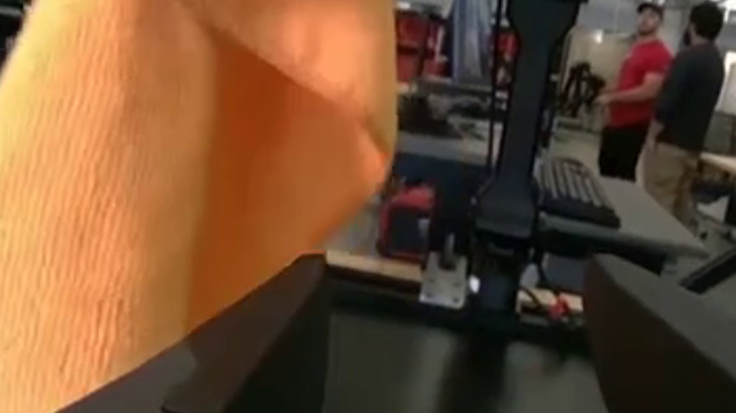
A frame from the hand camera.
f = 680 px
**Looking at this photo, what's the depth of the spot at <630, 323> (m)?**
Around 0.087 m.

**At what distance from the camera does the spot at <416, 363> appear (m)?**
Around 0.663 m.

**Does the spot at <288, 405> or the spot at <531, 135> sit farther from the camera?**
The spot at <531, 135>.

**Who's closer to the camera, the spot at <563, 181> or the spot at <607, 315>?**
The spot at <607, 315>.

